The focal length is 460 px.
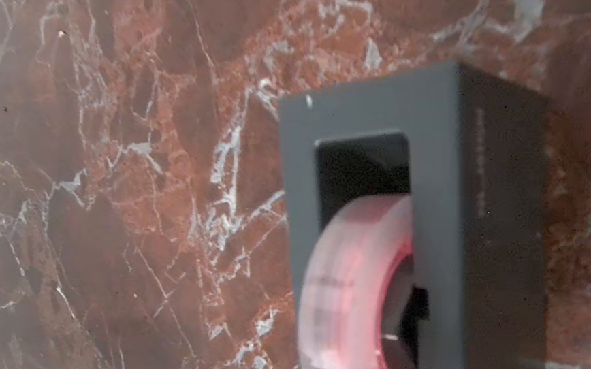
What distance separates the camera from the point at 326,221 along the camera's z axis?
0.10 metres

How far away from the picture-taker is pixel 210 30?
21.0 centimetres

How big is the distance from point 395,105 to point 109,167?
0.23 meters

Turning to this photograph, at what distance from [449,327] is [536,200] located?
0.05m

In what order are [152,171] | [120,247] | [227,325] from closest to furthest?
1. [227,325]
2. [152,171]
3. [120,247]

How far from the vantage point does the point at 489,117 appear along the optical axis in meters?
0.09

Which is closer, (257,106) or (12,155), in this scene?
(257,106)

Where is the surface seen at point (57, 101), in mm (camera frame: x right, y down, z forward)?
(-139, -43, 315)

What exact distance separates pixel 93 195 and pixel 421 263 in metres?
0.26

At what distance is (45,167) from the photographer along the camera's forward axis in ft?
1.11

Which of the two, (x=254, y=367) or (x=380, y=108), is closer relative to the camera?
(x=380, y=108)

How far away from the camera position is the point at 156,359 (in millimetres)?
266

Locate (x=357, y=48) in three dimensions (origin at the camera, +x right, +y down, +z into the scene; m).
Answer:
(0.022, -0.041, 0.159)

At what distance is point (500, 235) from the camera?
0.295 feet

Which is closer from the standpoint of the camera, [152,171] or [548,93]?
[548,93]

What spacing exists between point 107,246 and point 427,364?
24.8 cm

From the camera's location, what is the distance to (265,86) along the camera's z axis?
19.0cm

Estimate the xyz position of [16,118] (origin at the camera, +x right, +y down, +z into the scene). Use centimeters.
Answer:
(-18.6, -3.8, 36.0)

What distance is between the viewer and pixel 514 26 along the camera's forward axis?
123 mm

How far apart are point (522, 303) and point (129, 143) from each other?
21.7 centimetres

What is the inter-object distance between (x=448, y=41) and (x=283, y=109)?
62 mm

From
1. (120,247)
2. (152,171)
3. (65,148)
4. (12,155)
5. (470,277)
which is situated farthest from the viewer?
(12,155)

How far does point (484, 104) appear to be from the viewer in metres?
0.09
